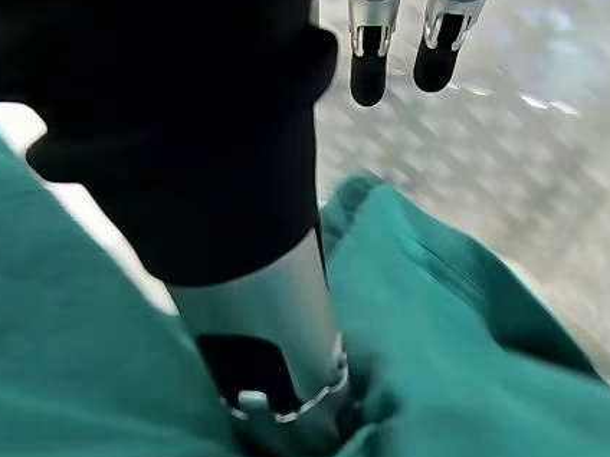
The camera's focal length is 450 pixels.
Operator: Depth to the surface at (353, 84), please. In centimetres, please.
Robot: The camera is 17.3 cm from the surface at (353, 84).
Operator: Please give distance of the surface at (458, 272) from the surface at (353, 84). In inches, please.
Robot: Close to 3.2 in.
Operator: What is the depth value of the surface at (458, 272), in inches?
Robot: The surface at (458, 272) sits about 5.5 in away.
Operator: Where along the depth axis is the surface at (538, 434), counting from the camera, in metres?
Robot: The camera is 0.103 m from the surface at (538, 434).
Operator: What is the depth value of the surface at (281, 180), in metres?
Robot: 0.064 m.
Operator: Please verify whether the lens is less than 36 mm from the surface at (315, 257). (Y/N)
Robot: N
